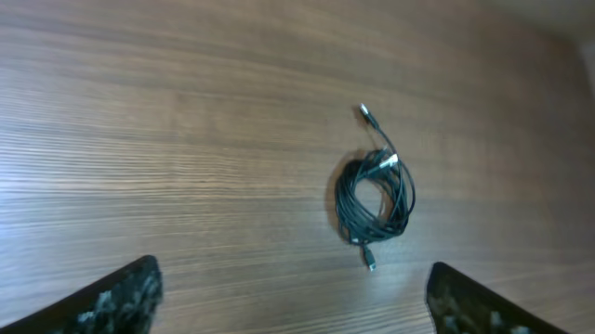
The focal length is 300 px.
[INFO] fingertip approach offset of the silver connector at (389,162) (centimetres): 26.0
[INFO] left/right shift for the silver connector at (389,162) (centimetres; use signs: + is right): 11.0
